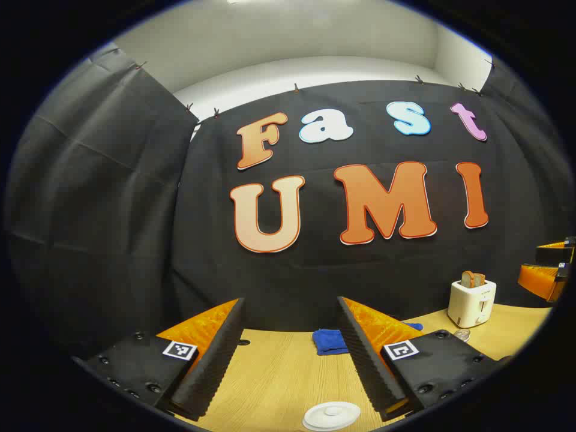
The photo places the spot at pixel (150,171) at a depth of 680 millimeters.
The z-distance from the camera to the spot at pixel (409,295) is 537 millimeters.
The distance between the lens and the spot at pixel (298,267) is 668 millimeters.
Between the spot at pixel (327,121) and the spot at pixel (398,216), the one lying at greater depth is the spot at pixel (327,121).
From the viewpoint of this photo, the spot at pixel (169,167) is 803 millimeters away.
